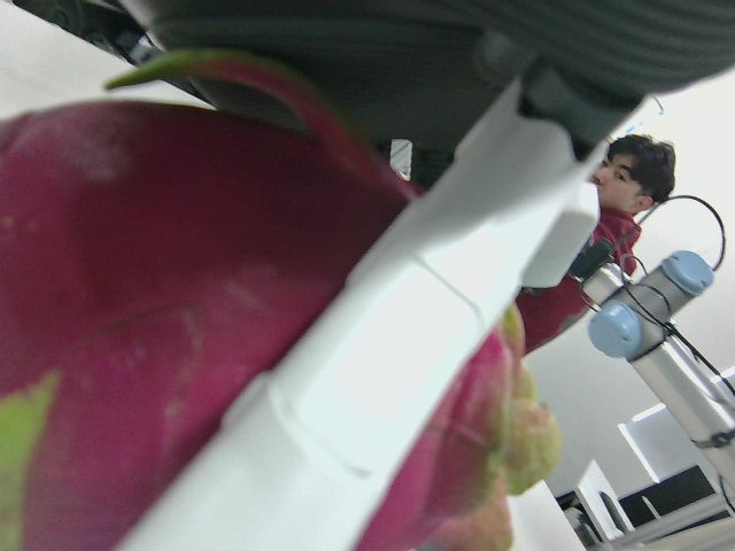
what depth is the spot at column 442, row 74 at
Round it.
8 centimeters

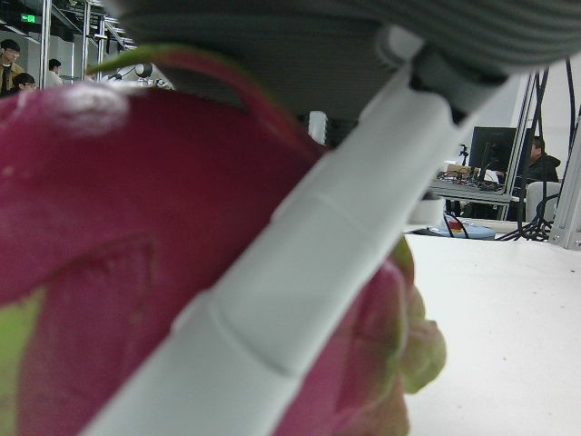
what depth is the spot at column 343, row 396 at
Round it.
9 centimeters

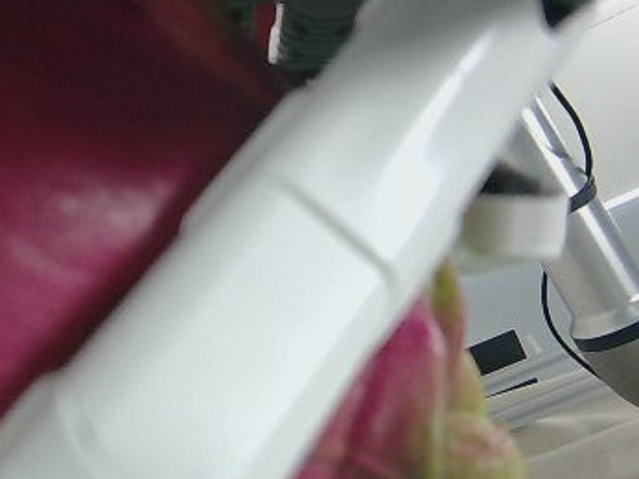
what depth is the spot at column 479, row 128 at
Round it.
7 centimeters

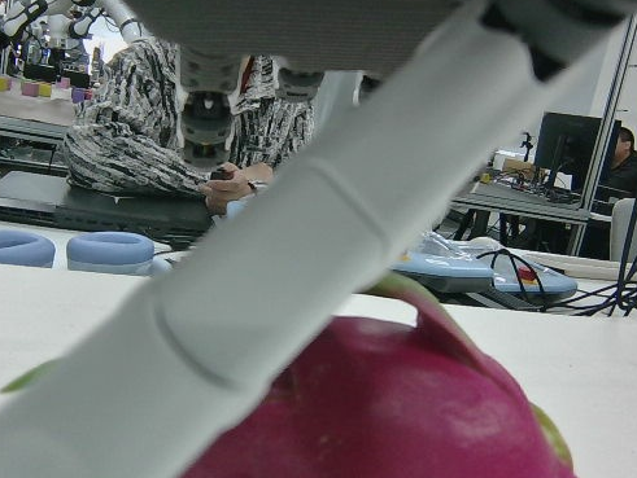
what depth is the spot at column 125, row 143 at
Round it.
108 centimeters

